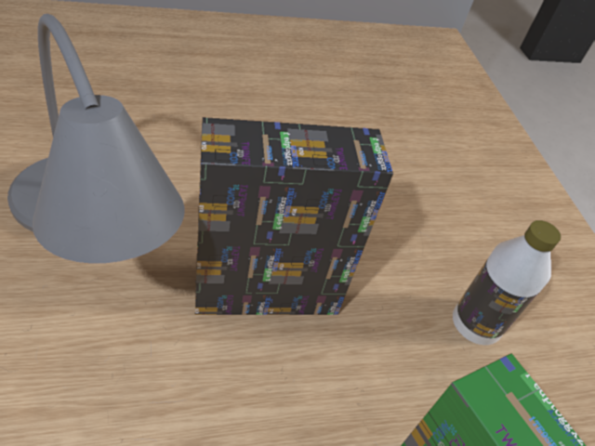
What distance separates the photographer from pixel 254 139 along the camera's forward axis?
0.455 m

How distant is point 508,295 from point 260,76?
548mm

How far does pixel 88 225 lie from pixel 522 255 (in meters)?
0.396

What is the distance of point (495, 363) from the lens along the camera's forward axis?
39.4cm

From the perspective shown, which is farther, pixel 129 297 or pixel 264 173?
pixel 129 297

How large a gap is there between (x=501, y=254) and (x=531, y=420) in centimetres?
21.4

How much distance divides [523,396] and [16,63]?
0.818 meters

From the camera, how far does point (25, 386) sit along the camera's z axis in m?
0.508

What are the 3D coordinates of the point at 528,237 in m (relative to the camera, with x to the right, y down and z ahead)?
(0.221, 0.014, 0.524)

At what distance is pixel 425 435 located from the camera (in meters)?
0.428

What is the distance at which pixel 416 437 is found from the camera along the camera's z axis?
0.441 metres

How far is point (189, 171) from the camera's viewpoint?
0.732 meters

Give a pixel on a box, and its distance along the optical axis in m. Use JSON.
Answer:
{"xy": [284, 215], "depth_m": 0.481}

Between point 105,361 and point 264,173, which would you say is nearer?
point 264,173

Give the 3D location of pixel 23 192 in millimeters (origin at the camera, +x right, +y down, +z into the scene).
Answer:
(-319, -35, 638)

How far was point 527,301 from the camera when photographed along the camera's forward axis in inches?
22.01

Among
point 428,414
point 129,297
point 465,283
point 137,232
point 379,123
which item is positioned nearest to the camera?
point 137,232

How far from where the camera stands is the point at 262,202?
466 mm
